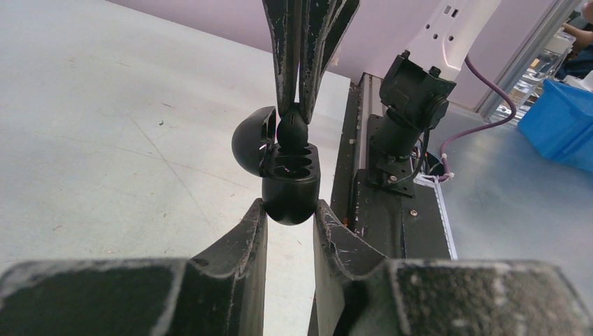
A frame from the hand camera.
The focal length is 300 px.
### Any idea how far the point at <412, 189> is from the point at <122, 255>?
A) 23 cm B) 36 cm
B) 36 cm

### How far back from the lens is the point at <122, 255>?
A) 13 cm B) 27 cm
B) 27 cm

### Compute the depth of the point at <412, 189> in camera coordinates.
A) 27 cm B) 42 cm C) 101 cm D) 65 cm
B) 42 cm

